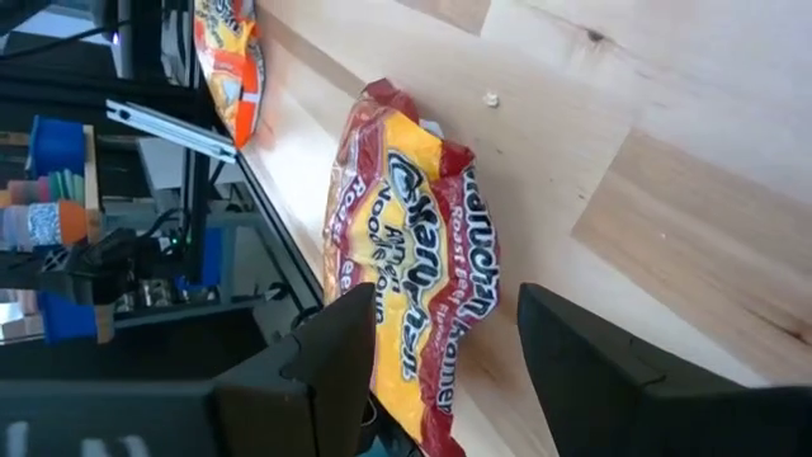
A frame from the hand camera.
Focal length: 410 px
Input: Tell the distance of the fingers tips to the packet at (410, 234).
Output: 2 inches.
